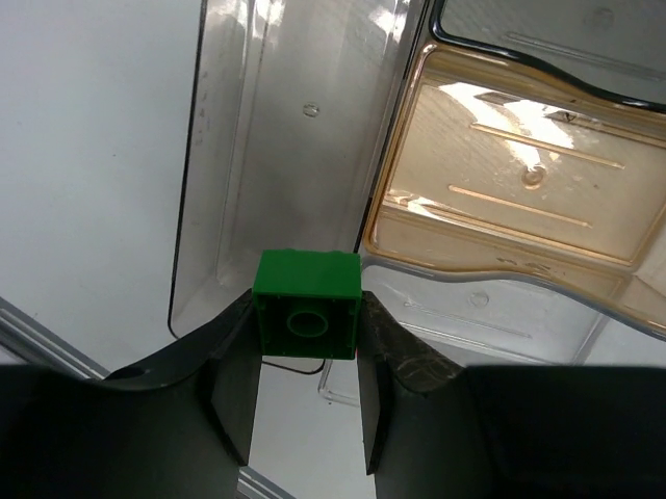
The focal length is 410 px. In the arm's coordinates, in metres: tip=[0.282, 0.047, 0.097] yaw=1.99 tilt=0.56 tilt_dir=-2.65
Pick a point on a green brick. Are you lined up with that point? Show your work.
Green brick: pixel (306, 291)
Going straight down, the gripper lands at: (310, 299)
Offset right in the image ≈ 0.001 m
Offset up in the image ≈ 0.012 m
Image right, in the arm's axes = (cos(yaw), sin(yaw)) = (cos(1.99), sin(1.99)) = (-0.407, 0.913)
Image up, in the arm's axes = (-sin(yaw), cos(yaw)) = (-0.913, -0.407)
Move = offset right · image right + offset up · image up = 0.001 · (-0.407, 0.913) + 0.012 · (-0.913, -0.407) = (-0.011, -0.004) m
Goal = tip + move = (0.282, 0.047) + (-0.011, -0.004) = (0.271, 0.043) m
Distance to move = √((-0.011)² + (-0.004)²) = 0.012 m
Lined up (within 0.02 m)? 0.012 < 0.02, so yes
